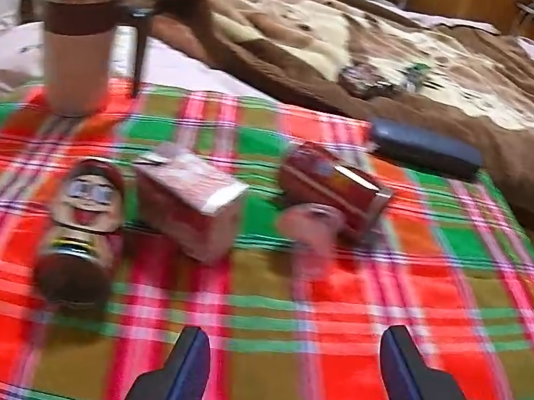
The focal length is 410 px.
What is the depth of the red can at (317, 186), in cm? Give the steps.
True size: about 8.6 cm
Edges: (280, 165), (377, 221)
Size in pixels = sqrt((377 - 280)^2 + (221 - 165)^2) = 112 px
Distance = focal length * true size / size in pixels = 410 * 8.6 / 112 = 31.5 cm
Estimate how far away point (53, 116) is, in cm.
35.1
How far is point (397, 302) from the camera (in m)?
0.282
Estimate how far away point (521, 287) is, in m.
0.325
